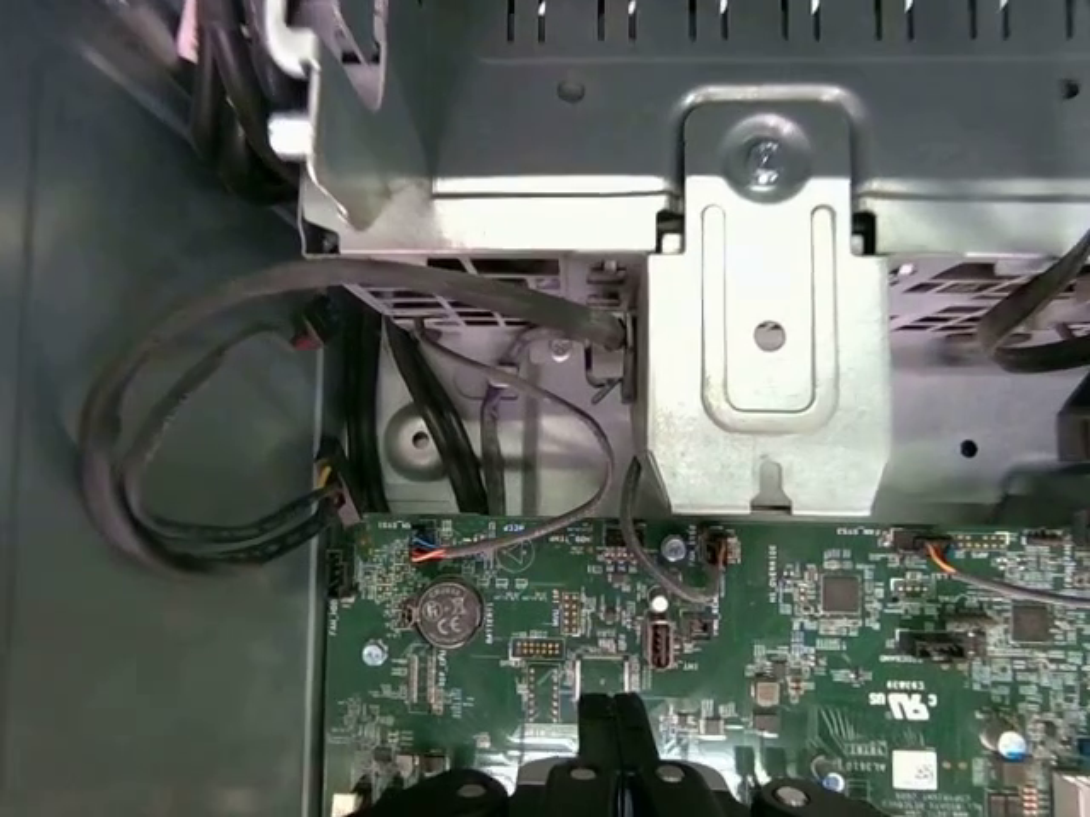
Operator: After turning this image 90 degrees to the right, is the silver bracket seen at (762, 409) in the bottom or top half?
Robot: bottom
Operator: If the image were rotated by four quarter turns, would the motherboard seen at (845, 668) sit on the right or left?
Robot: right
